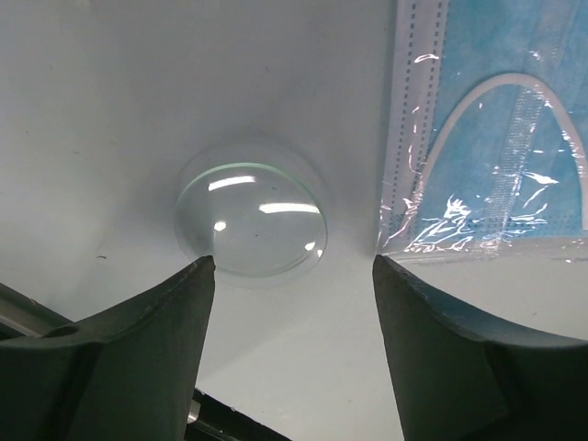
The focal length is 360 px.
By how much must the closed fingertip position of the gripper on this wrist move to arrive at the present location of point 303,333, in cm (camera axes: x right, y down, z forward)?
(0.5, 3.8, 3.4)

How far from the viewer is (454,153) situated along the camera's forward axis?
5.02 inches

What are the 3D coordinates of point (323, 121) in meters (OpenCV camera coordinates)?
(0.009, -0.035, 0.122)

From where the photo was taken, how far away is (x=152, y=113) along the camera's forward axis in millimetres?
121

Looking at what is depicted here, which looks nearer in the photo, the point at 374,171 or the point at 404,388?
the point at 404,388

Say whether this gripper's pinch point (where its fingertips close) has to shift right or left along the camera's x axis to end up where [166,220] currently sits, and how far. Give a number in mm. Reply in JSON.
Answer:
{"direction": "left", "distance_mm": 51}

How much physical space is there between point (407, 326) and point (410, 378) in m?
0.015

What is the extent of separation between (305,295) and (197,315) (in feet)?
0.184

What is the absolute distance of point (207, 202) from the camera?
5.53 inches

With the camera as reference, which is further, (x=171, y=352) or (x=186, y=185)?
(x=186, y=185)

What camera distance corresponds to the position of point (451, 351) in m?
0.076

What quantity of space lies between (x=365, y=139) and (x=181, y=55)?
0.215 feet

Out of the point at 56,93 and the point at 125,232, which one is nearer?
the point at 56,93

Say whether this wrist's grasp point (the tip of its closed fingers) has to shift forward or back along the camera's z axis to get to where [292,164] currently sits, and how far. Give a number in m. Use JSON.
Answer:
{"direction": "back", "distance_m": 0.018}

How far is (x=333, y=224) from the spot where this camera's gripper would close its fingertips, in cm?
2.4

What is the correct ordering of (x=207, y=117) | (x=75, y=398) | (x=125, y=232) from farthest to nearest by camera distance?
(x=125, y=232), (x=207, y=117), (x=75, y=398)

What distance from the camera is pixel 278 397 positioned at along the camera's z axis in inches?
8.57

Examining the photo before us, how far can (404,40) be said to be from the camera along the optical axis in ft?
0.354

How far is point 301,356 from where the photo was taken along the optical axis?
0.636ft

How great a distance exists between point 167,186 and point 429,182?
0.325 ft

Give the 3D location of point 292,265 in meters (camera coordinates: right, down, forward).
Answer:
(-0.002, 0.018, 0.157)

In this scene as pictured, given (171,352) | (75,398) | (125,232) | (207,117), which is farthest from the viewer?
(125,232)

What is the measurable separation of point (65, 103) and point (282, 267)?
0.332 ft

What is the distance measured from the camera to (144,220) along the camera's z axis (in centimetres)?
14.6

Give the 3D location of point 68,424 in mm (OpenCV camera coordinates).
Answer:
(-39, 34, 61)

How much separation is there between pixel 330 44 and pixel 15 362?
10.7cm

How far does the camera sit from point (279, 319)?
0.177 metres
